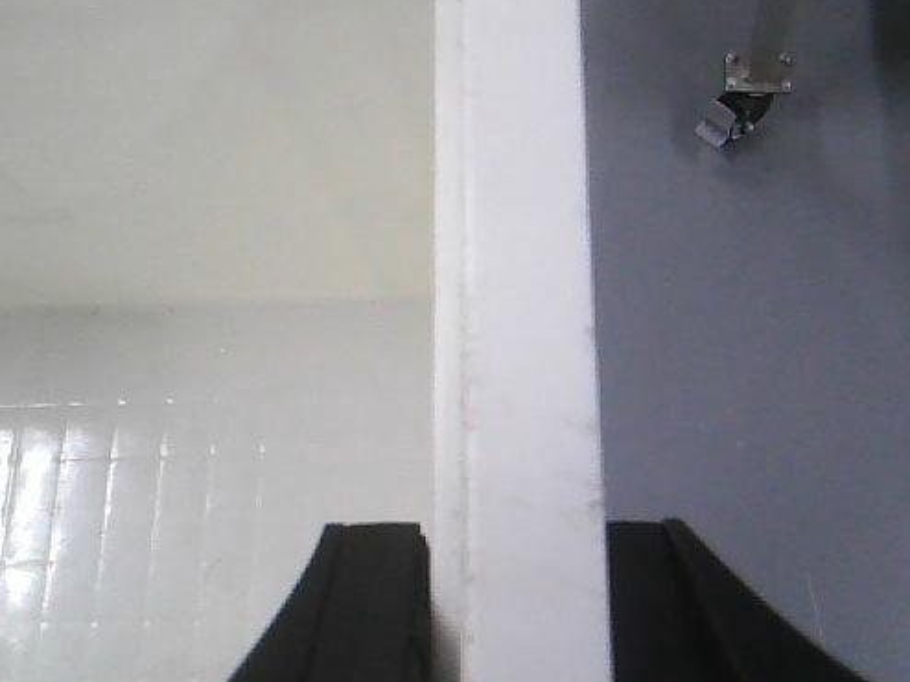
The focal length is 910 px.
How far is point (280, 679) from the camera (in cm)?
8.3
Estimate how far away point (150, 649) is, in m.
0.305
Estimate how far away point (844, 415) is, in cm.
118.9
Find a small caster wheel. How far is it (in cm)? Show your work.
Pixel: (732, 115)
Edge pixels: (711, 145), (749, 93)
Size in the image = √((749 − 711)² + (145 − 93)²) = 64 px
Real size ≈ 8.9 cm
Depth = focal length × real size / size in the image = 910 × 8.9 / 64 = 126.5 cm
